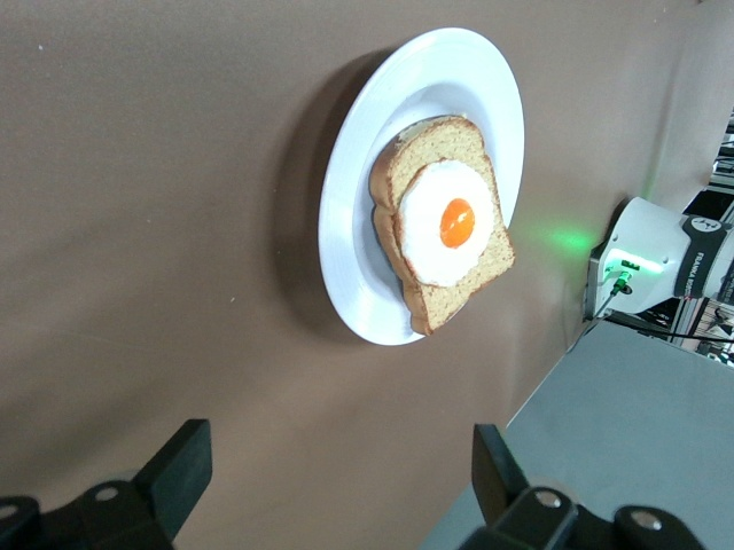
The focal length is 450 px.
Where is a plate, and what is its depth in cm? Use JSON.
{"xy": [450, 71], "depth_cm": 27.8}
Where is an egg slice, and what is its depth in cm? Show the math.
Pixel: (447, 212)
Opposite edges: (446, 160), (446, 285)
Apparent size = 285 - 160 = 125 px
Physical size ≈ 8.9 cm
Depth = focal length * physical size / apparent size = 450 * 8.9 / 125 = 32.0 cm
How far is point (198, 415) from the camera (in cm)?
27.0
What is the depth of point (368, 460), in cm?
43.0
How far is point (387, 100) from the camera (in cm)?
24.9
